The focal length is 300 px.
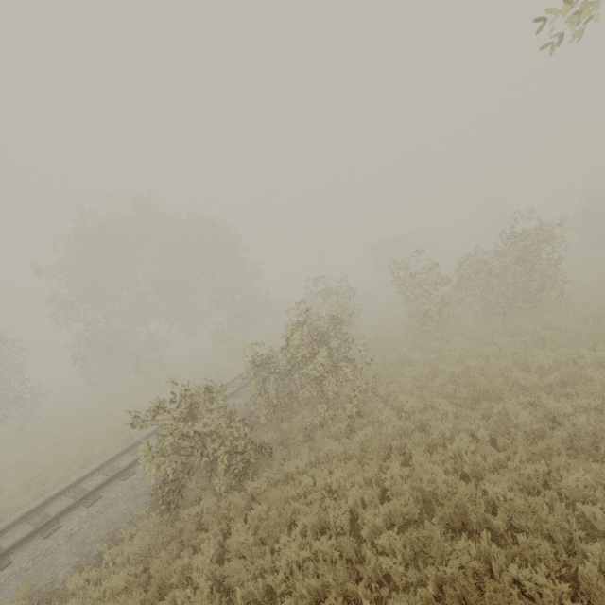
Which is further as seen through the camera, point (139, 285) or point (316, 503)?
point (139, 285)

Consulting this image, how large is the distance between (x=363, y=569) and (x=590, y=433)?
5.20 meters

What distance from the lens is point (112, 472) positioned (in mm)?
10438

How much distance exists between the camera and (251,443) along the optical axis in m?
8.22

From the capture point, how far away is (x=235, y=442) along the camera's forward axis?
8148mm

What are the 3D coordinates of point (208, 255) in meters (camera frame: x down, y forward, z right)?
(-3.85, 24.88, -7.73)

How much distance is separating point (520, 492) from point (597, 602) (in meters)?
1.70

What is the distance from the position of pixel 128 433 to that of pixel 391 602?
12638 mm

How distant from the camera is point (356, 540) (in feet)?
19.7

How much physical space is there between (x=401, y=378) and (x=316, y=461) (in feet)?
14.8

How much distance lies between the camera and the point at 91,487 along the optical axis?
32.7ft

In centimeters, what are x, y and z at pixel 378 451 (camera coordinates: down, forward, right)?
(384, 779, 196)

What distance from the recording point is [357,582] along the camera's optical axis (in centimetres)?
522

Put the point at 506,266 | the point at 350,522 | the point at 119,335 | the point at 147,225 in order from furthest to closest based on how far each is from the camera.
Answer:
the point at 147,225, the point at 119,335, the point at 506,266, the point at 350,522

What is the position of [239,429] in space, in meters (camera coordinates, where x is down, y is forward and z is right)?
(3.47, 8.25, -1.71)

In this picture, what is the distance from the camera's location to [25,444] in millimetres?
18438

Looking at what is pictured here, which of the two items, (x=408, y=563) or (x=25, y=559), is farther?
(x=25, y=559)

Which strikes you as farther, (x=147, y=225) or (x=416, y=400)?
(x=147, y=225)

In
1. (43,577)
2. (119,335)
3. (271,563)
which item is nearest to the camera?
(271,563)

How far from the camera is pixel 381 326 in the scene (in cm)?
1922

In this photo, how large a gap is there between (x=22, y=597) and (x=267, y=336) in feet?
72.7
